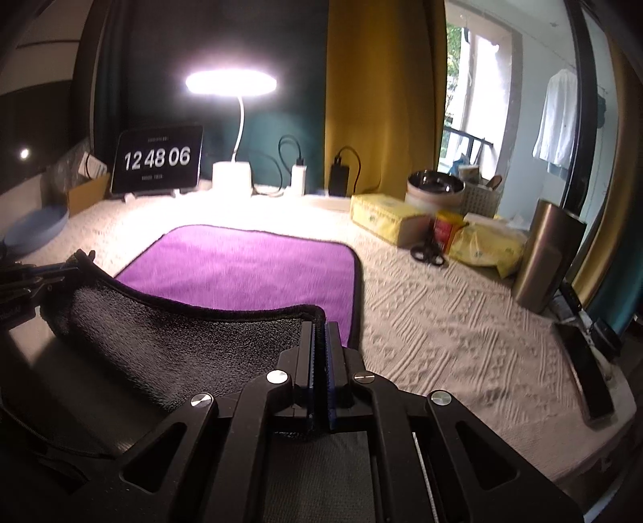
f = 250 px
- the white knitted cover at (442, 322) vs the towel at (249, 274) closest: The white knitted cover
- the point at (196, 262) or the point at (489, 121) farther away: The point at (489, 121)
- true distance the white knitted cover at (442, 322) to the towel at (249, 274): 22.6 centimeters
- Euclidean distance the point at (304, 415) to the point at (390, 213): 36.3 centimeters
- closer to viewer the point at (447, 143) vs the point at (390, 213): The point at (390, 213)
